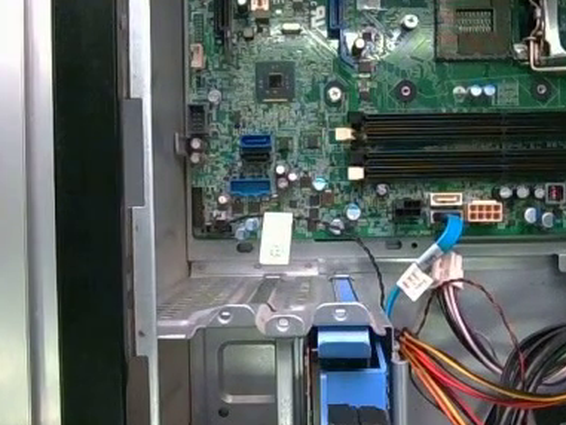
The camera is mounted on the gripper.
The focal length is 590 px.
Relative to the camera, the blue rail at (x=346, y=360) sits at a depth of 18.8 cm.
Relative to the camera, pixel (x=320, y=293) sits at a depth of 21.5 cm.
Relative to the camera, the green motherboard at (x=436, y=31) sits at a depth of 31.4 cm.
